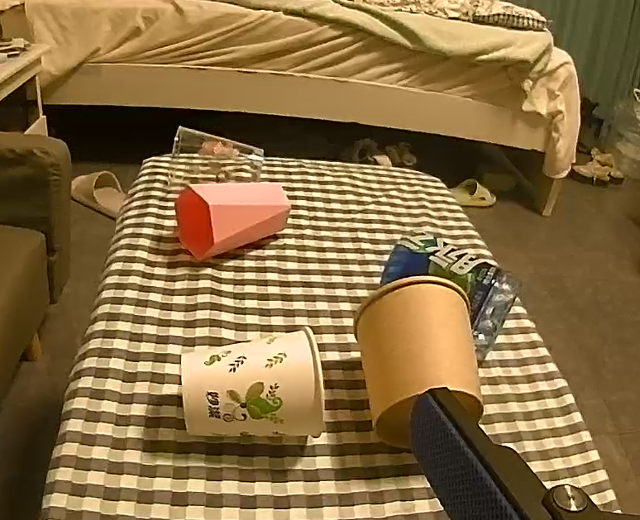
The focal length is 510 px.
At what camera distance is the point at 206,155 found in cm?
50.8

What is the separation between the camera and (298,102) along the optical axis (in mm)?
1485

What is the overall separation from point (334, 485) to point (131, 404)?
0.144 meters

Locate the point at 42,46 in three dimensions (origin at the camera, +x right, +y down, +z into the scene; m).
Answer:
(-0.765, -0.619, 1.200)

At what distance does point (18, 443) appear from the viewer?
723 millimetres

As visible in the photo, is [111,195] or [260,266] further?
[111,195]

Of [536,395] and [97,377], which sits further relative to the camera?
[536,395]

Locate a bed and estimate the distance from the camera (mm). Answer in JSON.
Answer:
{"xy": [288, 28], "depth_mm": 1384}

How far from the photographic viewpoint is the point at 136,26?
1326 mm

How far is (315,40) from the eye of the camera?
4.624 ft

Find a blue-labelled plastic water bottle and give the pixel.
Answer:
[457,280]

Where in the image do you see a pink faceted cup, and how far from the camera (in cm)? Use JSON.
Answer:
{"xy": [234, 220], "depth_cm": 43.7}

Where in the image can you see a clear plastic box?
(217,152)

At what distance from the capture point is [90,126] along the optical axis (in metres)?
1.665

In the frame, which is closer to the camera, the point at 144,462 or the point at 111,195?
the point at 144,462

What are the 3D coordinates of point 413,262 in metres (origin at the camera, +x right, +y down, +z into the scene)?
(0.075, 0.002, 0.406)

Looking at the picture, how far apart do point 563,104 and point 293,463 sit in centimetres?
166.2

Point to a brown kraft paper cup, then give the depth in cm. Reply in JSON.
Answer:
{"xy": [420, 355], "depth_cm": 30.6}

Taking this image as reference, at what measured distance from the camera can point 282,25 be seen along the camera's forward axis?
1376mm

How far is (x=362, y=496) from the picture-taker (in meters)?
0.293

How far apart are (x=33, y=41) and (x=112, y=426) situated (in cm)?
144.0

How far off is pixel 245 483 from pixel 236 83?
133.6 cm
